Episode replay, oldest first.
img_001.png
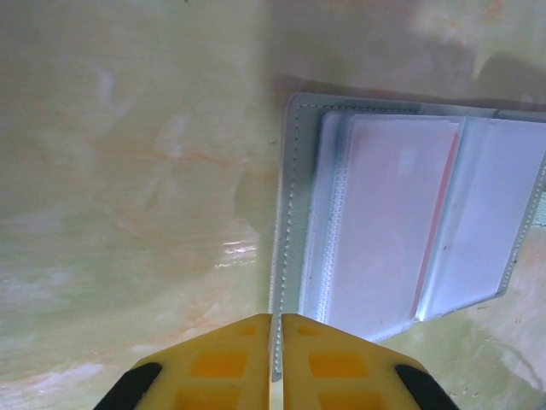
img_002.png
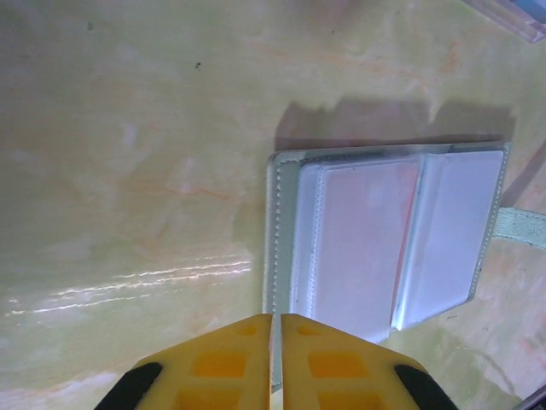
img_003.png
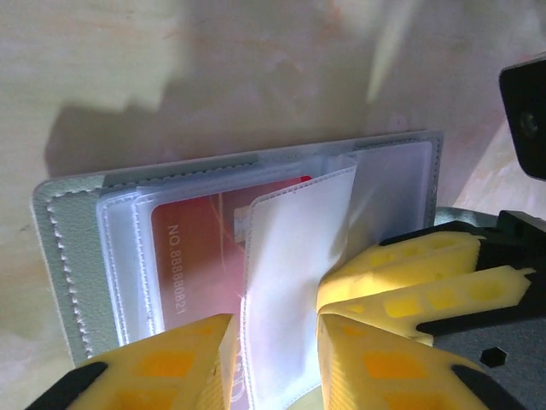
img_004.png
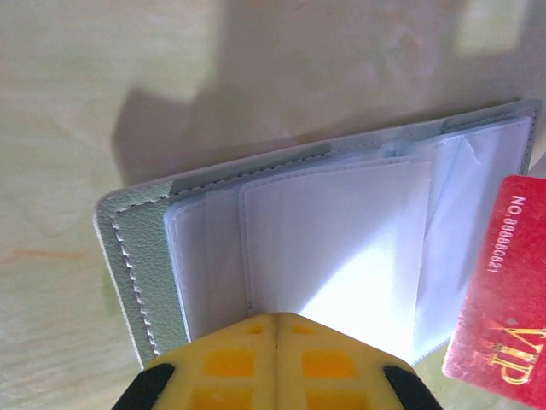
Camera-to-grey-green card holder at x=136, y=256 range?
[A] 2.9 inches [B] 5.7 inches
A
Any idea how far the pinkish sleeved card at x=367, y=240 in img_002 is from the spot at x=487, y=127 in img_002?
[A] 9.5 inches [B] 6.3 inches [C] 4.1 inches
C
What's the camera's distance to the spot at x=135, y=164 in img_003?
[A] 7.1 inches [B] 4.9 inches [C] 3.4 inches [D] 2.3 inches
C
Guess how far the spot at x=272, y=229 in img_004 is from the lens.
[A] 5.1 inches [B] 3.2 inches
B
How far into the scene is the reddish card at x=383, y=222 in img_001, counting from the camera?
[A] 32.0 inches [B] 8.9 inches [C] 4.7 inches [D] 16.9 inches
C
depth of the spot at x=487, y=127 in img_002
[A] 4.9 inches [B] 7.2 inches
B
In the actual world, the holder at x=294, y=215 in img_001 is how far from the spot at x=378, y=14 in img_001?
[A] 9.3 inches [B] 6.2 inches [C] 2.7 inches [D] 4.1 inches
C
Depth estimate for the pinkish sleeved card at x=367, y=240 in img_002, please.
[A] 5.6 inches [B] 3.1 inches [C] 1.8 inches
A
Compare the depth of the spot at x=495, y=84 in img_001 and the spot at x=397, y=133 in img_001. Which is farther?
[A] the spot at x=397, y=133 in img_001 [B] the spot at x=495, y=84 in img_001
B
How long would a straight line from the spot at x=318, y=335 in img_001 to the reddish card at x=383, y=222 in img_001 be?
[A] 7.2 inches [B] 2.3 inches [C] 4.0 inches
B
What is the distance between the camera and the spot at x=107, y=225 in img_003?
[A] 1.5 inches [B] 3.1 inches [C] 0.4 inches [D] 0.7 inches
B
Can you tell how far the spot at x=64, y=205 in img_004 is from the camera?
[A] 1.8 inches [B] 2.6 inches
B
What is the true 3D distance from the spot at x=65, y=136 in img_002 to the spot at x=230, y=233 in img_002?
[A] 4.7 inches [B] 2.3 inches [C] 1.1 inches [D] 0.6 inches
B
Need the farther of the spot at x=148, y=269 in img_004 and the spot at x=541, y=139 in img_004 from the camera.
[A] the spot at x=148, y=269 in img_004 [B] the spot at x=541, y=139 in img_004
B
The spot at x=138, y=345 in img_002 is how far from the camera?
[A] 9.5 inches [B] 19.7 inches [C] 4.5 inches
C
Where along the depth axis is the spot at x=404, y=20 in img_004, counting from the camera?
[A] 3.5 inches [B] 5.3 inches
A
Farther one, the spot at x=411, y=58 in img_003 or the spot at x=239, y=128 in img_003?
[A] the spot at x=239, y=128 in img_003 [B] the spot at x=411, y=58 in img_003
B
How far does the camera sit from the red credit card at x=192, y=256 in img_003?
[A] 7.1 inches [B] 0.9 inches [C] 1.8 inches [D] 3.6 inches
D
